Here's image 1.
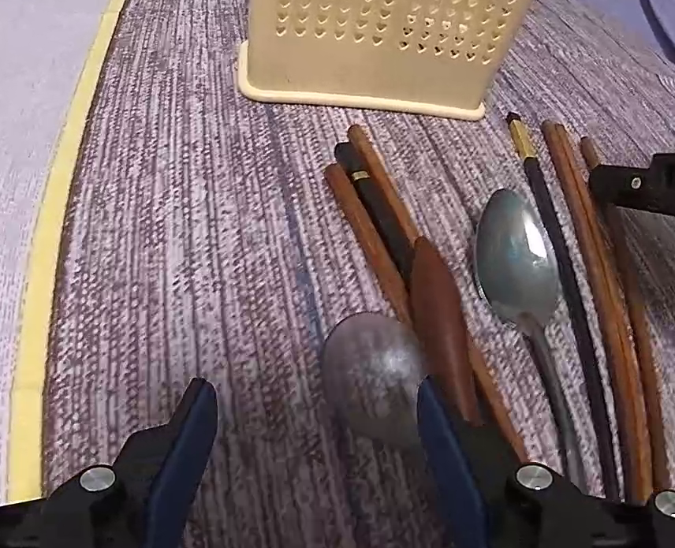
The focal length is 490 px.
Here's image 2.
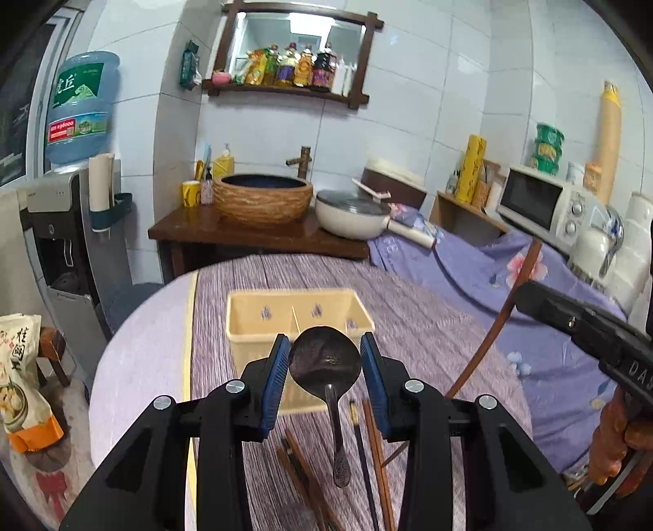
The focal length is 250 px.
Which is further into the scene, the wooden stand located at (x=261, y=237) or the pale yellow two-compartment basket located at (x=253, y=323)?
The wooden stand
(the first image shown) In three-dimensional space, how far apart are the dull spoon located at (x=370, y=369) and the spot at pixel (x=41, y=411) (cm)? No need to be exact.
About 10 centimeters
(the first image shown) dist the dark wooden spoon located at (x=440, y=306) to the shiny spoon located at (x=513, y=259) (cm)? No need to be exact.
About 4 centimeters
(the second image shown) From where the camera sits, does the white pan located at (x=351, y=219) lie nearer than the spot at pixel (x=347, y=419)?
No
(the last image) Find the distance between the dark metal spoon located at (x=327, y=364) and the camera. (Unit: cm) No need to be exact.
About 11 centimeters
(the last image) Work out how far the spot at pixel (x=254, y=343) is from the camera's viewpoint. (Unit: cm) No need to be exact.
About 21 centimeters
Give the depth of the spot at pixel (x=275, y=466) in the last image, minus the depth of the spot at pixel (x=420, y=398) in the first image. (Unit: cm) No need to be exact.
11 centimeters
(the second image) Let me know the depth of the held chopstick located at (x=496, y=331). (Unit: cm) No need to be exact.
About 12 centimeters
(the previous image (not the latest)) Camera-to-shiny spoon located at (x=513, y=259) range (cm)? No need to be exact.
About 17 centimeters
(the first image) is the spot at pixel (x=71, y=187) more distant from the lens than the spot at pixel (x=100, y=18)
No
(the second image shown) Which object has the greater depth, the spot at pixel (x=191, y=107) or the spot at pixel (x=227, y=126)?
The spot at pixel (x=227, y=126)
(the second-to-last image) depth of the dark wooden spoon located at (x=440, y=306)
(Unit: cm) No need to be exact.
About 15 centimeters
